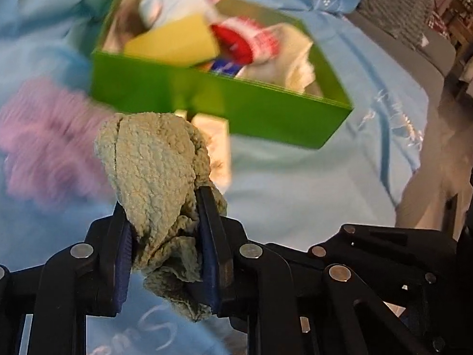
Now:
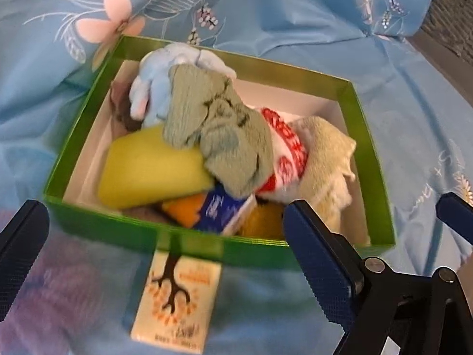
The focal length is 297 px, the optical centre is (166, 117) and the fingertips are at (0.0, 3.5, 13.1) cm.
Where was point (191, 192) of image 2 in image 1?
[200, 60]
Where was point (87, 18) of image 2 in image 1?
out of view
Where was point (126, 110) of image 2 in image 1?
[135, 21]
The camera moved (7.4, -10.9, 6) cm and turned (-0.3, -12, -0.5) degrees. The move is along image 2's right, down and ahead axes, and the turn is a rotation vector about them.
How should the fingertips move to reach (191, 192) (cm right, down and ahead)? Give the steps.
Same point in image 1: (200, 60)
Lens distortion: small
Corrected for the turn = (200, 60) rotated by (0.3, 12, 0.5) degrees = (266, 56)
Shift in y = 56 - 192 = -136 px
Pixels from centre = 56 - 117 = -61 px
Depth = (focal length * move down - pixels from centre * move ahead) / shift = (297 * (-10.9) - (-61) * 6) / (-136) = (-3237.3 - (-366)) / (-136) = -2871.3 / (-136) = 21.1 cm
Right of the camera: about 1.8 cm
Down from the camera: about 5.5 cm
Offset = (right, down, depth) - fingertips = (1.8, 5.5, 21.1) - (0.0, 3.5, 13.1) = (1.8, 2.0, 8.0) cm
If I closed now, would that point be between the fingertips? no
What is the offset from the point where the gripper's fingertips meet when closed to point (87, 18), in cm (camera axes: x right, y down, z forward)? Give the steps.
Same point in image 1: out of view, so can't triangulate
Estimated depth: about 26.0 cm
Right of the camera: about -7.4 cm
Down from the camera: about -9.3 cm
Offset = (right, down, depth) - fingertips = (-7.4, -9.3, 26.0) - (0.0, 3.5, 13.1) = (-7.4, -12.8, 12.9) cm
If I closed now, would that point be between the fingertips? no
